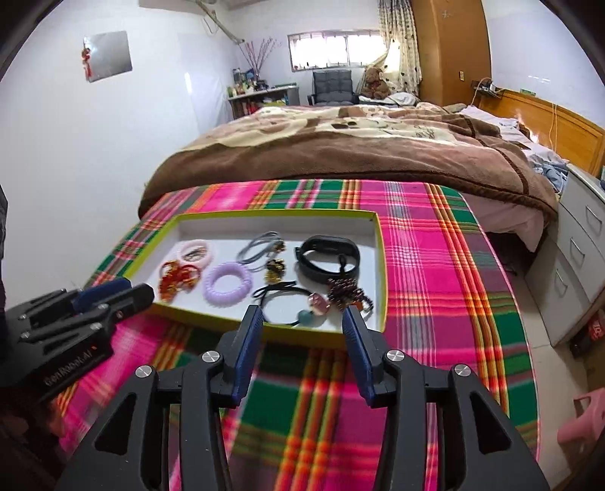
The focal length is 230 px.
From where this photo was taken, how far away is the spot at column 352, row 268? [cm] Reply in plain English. It's 21.2 cm away.
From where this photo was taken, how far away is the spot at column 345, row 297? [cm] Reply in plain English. It's 18.5 cm away.
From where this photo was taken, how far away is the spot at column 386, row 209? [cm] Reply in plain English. It's 30.3 cm away.
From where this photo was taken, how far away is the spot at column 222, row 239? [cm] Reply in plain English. It's 29.7 cm away.
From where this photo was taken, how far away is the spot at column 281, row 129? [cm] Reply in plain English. It's 91.7 cm away.
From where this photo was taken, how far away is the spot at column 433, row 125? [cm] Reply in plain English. It's 88.5 cm away.
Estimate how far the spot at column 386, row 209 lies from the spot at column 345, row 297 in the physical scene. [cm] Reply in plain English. About 17.3 cm.
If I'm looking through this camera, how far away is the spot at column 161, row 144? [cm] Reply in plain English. Its depth is about 143.3 cm.
